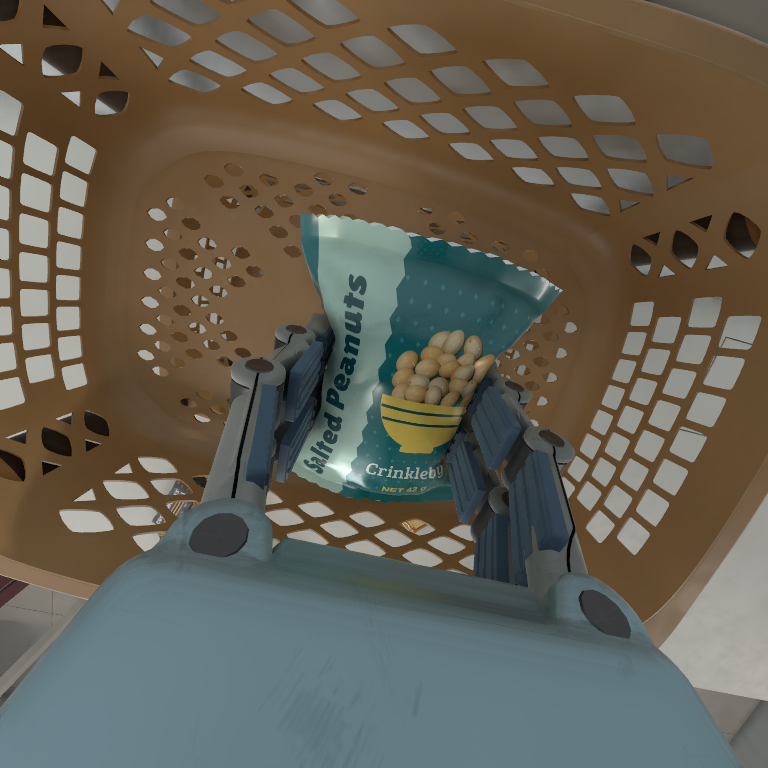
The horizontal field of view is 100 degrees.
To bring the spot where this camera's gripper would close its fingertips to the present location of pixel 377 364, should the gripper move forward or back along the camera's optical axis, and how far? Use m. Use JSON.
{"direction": "back", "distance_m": 0.026}

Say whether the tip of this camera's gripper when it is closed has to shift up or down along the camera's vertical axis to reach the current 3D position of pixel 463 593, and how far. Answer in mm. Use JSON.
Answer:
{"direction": "down", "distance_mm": 29}

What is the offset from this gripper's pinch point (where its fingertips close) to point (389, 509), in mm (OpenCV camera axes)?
(0, 92, 102)

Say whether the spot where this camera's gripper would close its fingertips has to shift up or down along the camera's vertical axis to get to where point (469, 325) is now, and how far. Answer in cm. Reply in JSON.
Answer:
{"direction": "up", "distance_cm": 2.7}

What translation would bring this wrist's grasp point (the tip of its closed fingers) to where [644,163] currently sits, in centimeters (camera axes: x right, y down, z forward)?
(11.9, -10.9, 0.3)

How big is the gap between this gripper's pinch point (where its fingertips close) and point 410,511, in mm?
141

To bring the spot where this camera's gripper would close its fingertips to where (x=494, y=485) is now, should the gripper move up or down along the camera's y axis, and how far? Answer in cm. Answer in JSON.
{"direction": "down", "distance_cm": 3.3}

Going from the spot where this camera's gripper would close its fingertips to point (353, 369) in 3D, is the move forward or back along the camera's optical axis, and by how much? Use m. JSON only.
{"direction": "back", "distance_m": 0.023}

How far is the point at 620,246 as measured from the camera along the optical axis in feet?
0.664

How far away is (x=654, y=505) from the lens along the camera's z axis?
1.786ft

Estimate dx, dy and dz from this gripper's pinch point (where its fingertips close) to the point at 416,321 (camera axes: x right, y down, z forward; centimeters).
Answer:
(0.8, -2.8, -3.3)

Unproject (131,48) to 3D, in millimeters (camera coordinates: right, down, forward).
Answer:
(-120, -160, 153)

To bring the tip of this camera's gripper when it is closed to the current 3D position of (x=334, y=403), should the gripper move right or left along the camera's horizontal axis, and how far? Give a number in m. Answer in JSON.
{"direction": "left", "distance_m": 0.025}

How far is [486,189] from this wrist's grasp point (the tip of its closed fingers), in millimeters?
152

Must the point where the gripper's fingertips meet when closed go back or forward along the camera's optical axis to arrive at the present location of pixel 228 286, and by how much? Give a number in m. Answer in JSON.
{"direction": "forward", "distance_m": 0.073}

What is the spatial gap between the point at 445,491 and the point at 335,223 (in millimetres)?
148

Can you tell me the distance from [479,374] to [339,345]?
0.056 meters

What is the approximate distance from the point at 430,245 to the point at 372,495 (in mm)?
130

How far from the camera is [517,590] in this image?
0.056m

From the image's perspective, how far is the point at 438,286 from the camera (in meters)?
0.116
